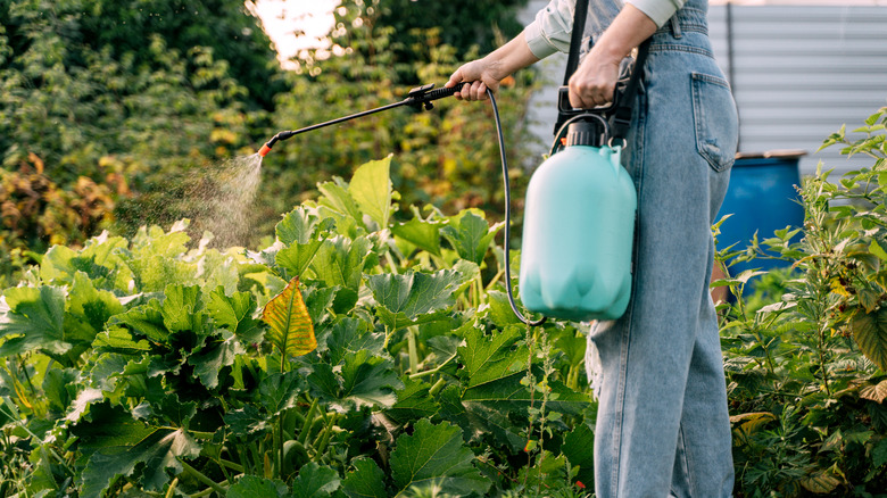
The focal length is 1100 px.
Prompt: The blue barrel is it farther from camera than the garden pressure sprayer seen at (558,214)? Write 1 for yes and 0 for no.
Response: 1

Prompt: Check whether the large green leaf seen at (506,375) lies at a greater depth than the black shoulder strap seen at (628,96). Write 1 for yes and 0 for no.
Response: 1

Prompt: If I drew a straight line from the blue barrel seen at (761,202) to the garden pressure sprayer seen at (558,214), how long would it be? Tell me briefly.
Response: Around 2.56 m, point to point.

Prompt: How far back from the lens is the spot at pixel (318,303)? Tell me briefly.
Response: Estimated at 2.01 m.

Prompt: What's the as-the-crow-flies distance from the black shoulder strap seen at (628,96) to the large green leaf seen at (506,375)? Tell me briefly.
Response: ~0.61 m

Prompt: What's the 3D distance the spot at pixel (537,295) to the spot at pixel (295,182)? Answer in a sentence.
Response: My estimate is 3.62 m.

